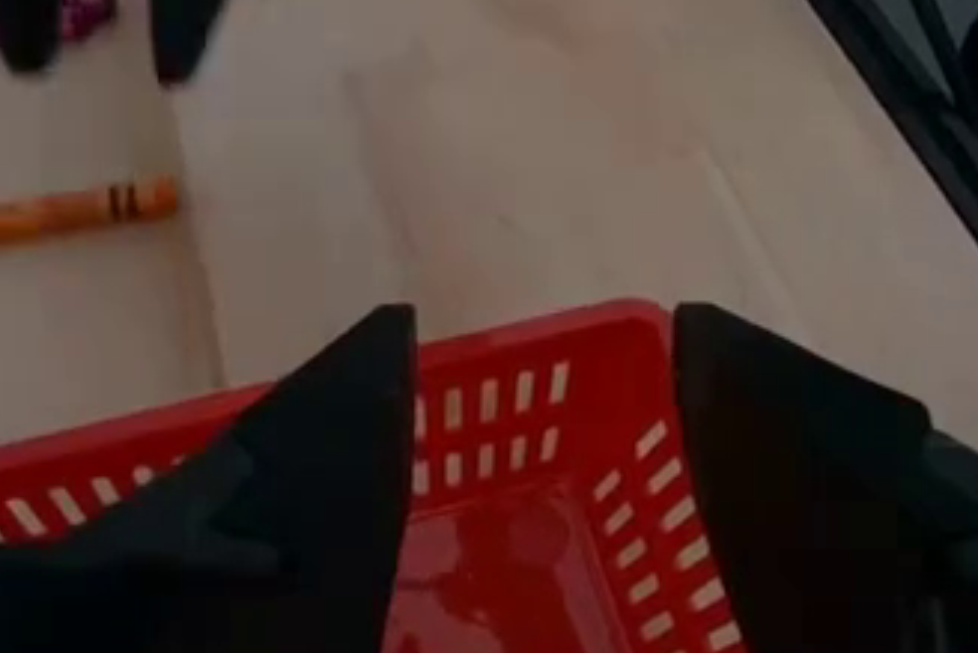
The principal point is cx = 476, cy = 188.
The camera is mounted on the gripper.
1. where's the crayon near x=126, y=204 relative to the fingertips? xyz in millimetres, axes x forward, y right, z up
(140, -100, 15)
